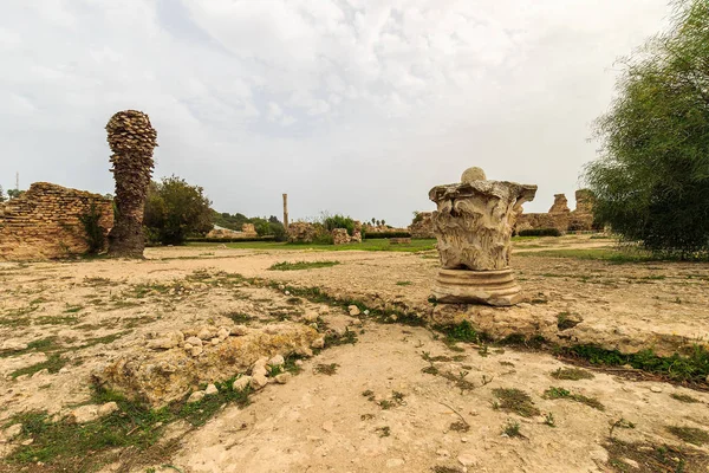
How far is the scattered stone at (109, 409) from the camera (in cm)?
209.8
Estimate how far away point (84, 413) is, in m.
2.05
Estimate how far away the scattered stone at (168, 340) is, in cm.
267.6
